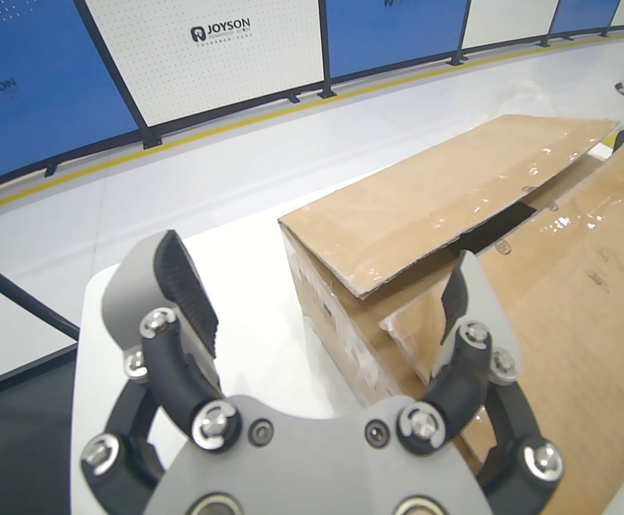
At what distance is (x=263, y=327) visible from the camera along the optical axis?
0.347 meters

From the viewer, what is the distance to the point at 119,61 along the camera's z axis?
63.23 inches

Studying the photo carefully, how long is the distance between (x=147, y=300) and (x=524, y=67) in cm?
364.4

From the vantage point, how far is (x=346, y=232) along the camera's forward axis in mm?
190

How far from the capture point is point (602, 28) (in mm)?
2881

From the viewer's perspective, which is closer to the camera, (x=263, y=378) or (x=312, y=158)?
(x=263, y=378)

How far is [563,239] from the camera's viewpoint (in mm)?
159

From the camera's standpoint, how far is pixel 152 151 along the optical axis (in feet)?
6.491

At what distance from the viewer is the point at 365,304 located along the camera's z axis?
0.172 m

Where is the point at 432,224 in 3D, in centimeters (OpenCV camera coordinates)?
(8.0, -2.2, 18.0)

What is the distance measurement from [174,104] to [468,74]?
255.7 cm

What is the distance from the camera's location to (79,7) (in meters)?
1.352

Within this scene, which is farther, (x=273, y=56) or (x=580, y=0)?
(x=580, y=0)

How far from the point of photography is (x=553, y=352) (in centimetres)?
12.8

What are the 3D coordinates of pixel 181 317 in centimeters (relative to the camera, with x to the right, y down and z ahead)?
(-4.0, 1.8, 8.5)

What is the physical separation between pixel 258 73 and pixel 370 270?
2.351 metres

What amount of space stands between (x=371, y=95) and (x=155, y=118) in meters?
1.701

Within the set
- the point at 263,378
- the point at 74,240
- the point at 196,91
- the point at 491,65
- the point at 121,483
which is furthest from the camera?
the point at 491,65

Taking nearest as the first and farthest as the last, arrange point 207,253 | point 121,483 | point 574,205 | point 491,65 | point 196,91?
point 121,483
point 574,205
point 207,253
point 196,91
point 491,65

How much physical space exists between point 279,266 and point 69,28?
213.3 centimetres

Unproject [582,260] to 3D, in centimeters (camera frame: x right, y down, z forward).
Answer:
(16.1, 0.3, 15.2)

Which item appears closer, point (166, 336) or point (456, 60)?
point (166, 336)

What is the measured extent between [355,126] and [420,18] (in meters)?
1.299
